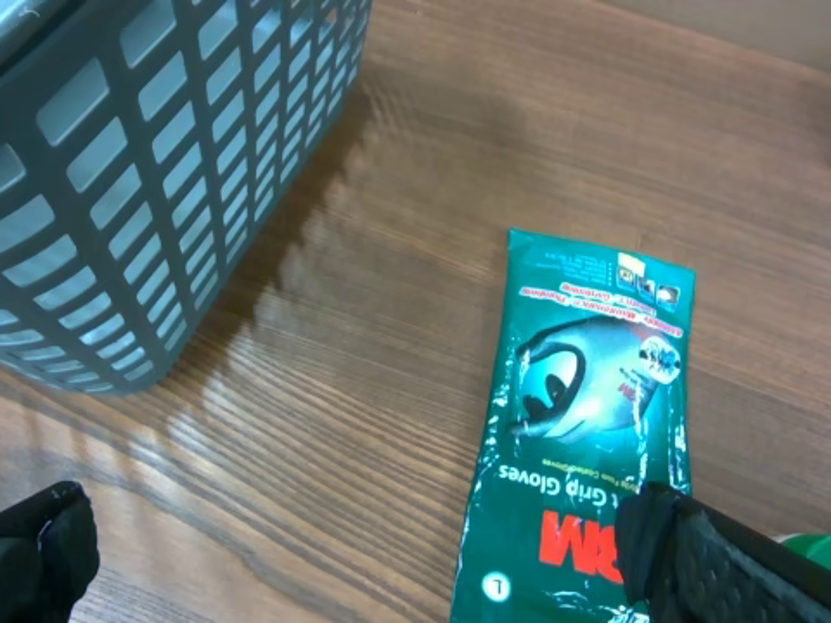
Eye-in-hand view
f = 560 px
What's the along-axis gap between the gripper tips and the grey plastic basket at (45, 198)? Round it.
Around 0.09 meters
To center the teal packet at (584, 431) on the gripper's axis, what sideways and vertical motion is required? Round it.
Right: 0.14 meters and down: 0.15 meters
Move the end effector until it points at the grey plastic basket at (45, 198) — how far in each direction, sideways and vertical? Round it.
Left: 0.10 meters and up: 0.03 meters
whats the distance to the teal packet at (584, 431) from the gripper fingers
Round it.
Around 0.30 meters
